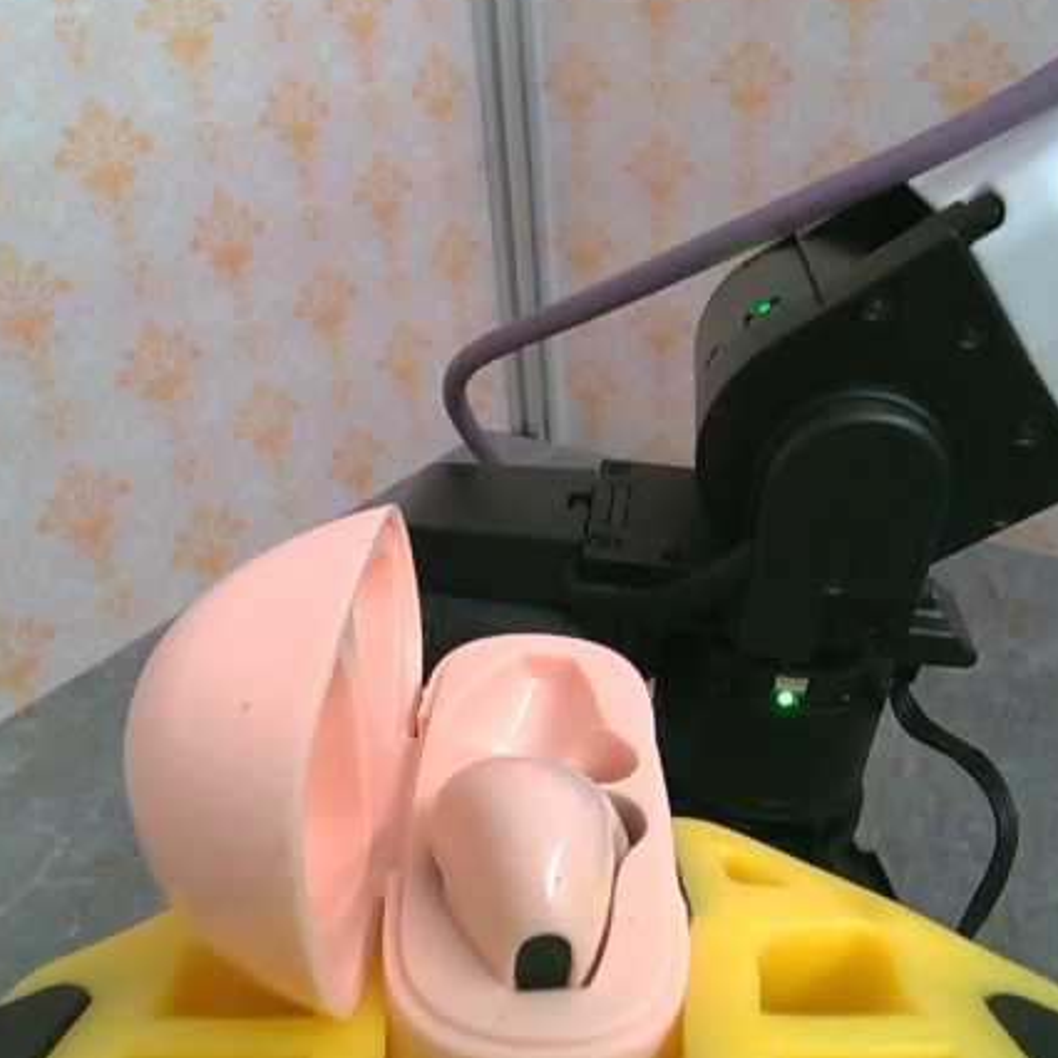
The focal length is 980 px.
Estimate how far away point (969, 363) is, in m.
0.166
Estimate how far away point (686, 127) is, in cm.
71.4
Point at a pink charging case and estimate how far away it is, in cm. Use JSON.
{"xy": [291, 756], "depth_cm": 5.5}
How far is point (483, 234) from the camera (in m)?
0.815
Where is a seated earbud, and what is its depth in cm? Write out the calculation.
Pixel: (527, 835)
Opposite edges: (529, 758), (529, 989)
Span in the image = 989 − 758 = 231 px
True span ≈ 1.4 cm
Depth = focal length × true span / span in the image = 980 × 1.4 / 231 = 5.9 cm
